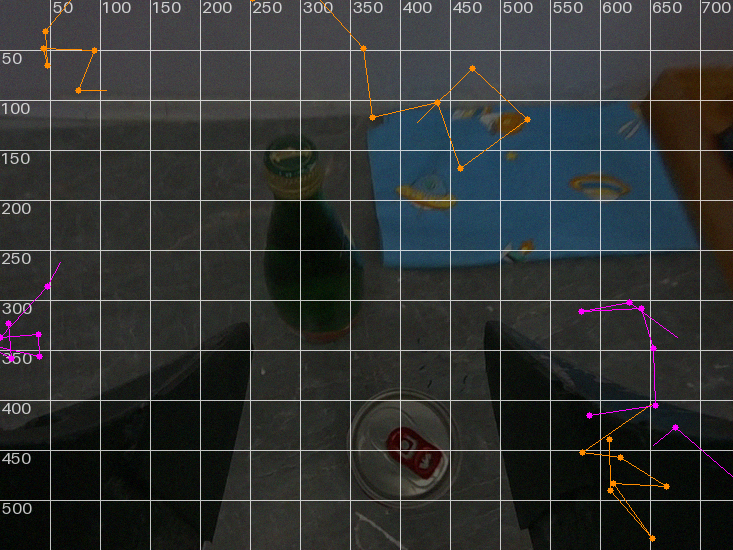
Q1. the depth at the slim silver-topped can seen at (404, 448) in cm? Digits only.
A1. 19.7

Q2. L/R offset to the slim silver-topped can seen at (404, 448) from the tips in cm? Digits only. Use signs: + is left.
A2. -1.6

